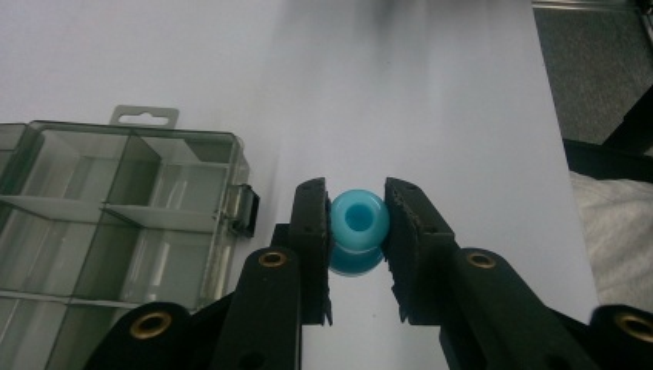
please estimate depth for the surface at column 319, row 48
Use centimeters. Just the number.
27.2
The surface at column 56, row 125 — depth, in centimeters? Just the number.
20.3
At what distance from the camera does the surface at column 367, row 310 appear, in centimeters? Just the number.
19.6
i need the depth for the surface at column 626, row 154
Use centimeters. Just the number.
42.5
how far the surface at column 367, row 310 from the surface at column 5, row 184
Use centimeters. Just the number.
22.0
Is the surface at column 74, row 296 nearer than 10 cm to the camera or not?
Nope.
